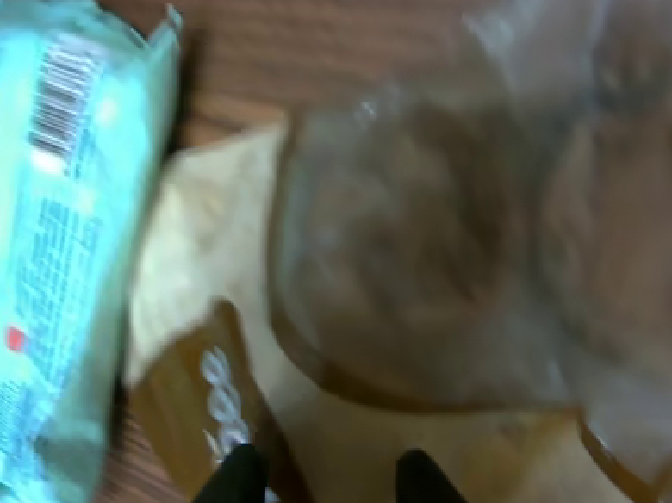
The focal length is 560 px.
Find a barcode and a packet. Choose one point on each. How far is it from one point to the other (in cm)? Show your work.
Barcode: at (73, 57), depth ≈ 11.9 cm
Packet: at (31, 92), depth ≈ 12.2 cm
Offset in the image plane ≈ 1.2 cm
Depth offset = 12.2 - 11.9 = 0.3 cm
Straight-line distance = √(offset in the image plane² + depth offset²) = √(1.2² + 0.3²) = 1.2 cm
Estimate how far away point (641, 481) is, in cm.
9.3
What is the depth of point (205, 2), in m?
0.131
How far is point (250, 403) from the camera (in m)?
0.103
